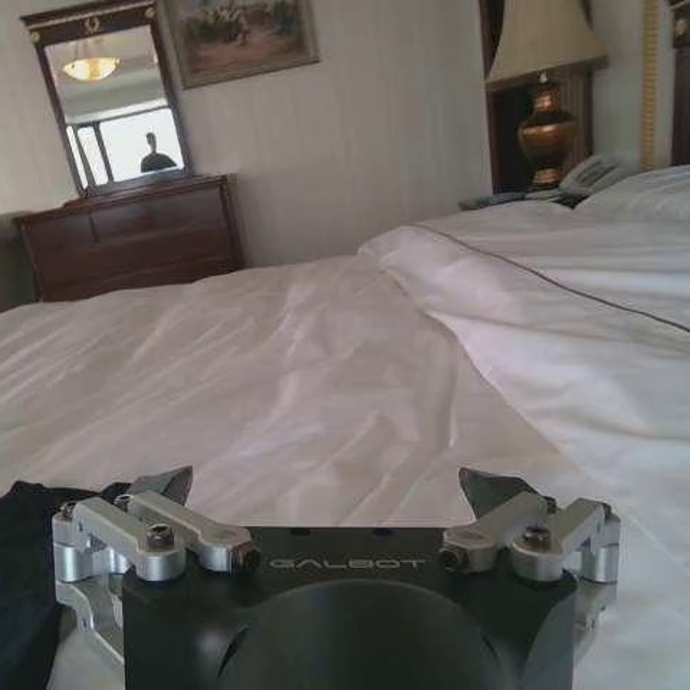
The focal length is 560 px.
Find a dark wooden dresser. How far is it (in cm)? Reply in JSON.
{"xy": [166, 233], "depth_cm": 303.6}
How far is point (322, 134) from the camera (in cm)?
337.5
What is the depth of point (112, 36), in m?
3.117
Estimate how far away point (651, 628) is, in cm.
31.4
